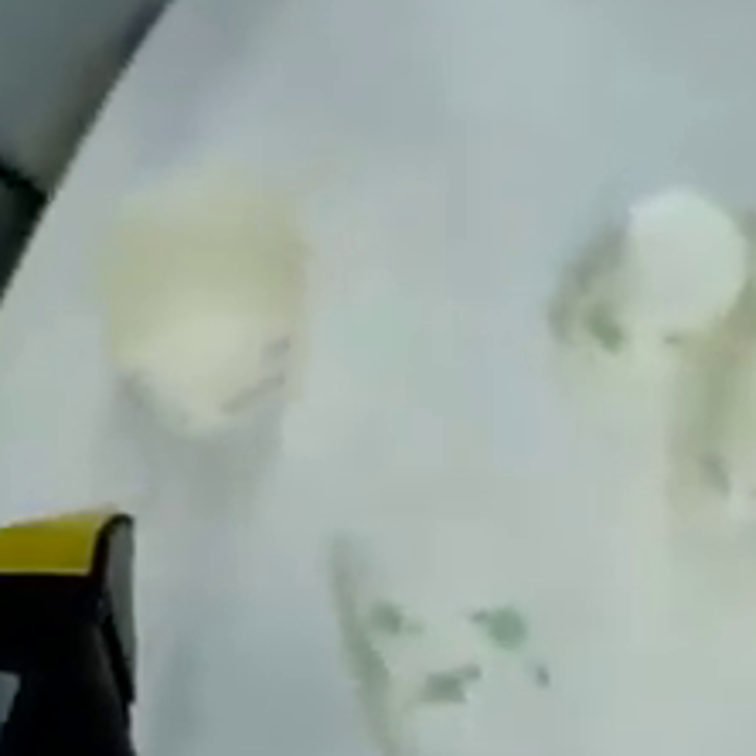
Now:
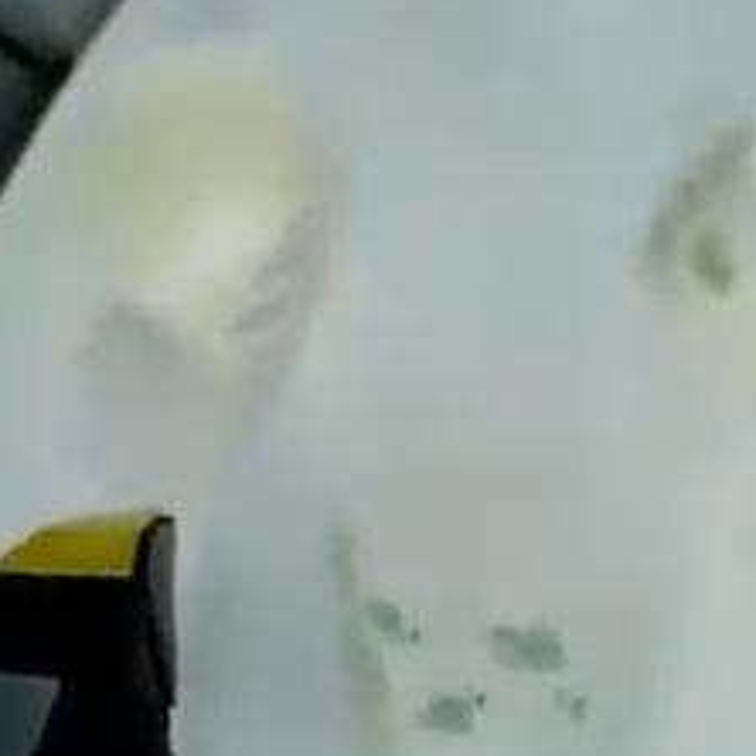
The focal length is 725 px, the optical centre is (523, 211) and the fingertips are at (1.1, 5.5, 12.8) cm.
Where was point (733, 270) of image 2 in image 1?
[623, 332]
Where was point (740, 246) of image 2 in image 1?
[626, 313]
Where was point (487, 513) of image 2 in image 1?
[448, 536]
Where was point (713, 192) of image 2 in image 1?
[598, 274]
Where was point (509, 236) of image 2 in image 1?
[440, 315]
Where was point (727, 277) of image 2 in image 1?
[618, 338]
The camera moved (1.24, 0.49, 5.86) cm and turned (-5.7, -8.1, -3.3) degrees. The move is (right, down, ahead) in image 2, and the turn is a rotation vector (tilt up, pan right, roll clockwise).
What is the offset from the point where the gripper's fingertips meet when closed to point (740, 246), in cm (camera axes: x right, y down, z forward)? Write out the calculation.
Match in image 1: (626, 313)
Lens distortion: too large to triangulate
Depth ≈ 20.6 cm
Right of the camera ≈ 6.4 cm
Down from the camera ≈ 1.0 cm
Offset = (right, down, depth) − fingertips = (6.4, 1.0, 20.6) − (1.1, 5.5, 12.8) = (5.3, -4.5, 7.8) cm
Between the fingers? no
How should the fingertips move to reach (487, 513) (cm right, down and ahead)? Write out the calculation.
Match in image 1: (448, 536)
Lens distortion: too large to triangulate
Depth ≈ 21.3 cm
Right of the camera ≈ -1.1 cm
Down from the camera ≈ 9.5 cm
Offset = (right, down, depth) − fingertips = (-1.1, 9.5, 21.3) − (1.1, 5.5, 12.8) = (-2.2, 4.0, 8.5) cm
Between the fingers? no
